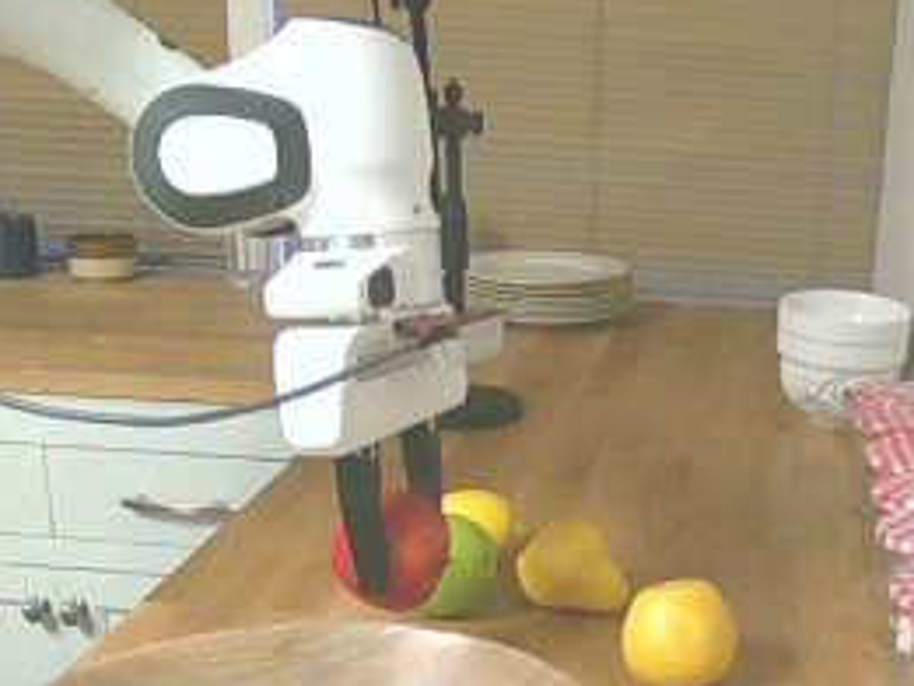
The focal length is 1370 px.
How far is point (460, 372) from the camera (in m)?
0.944
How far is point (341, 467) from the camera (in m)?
0.831
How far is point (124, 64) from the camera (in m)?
0.897
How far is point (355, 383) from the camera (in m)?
0.799
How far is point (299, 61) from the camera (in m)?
0.799
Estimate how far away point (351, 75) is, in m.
0.797
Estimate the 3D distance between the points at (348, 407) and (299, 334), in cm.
5.0
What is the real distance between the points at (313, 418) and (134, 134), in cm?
20.0
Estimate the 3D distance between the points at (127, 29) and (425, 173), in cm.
23.7
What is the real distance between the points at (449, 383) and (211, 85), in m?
0.242
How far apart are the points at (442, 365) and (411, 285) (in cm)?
10.2
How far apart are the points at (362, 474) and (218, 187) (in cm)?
18.6
